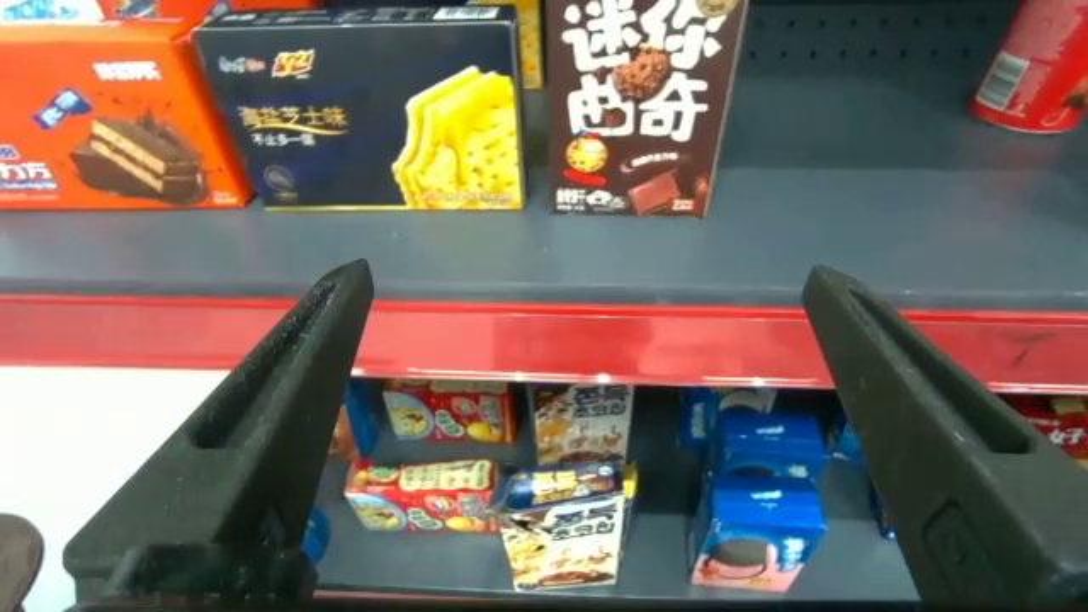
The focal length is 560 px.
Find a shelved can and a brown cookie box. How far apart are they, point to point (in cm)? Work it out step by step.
Shelved can: pixel (1029, 99), depth ~ 37.5 cm
Brown cookie box: pixel (640, 58), depth ~ 26.3 cm
Offset across the image ~ 28.2 cm
Depth offset = 37.5 - 26.3 = 11.2 cm
Total distance = sqrt(offset across the image**2 + depth offset**2) = sqrt(28.2**2 + 11.2**2) = 30.3 cm
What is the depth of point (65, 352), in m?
0.295
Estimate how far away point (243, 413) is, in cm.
8.5
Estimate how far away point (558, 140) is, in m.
0.293
